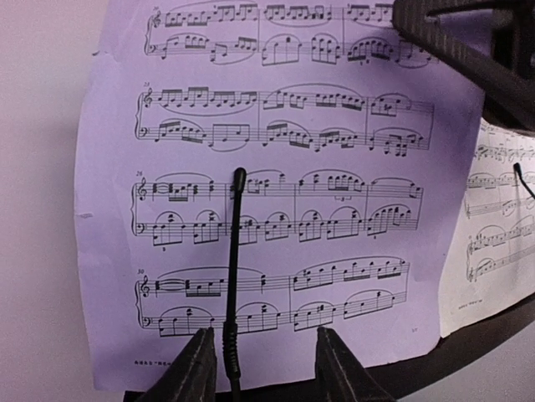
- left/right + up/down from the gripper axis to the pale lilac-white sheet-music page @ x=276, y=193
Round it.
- Right by 0 centimeters, up by 3 centimeters.
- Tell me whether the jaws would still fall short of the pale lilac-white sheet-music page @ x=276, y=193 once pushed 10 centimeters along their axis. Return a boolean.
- False
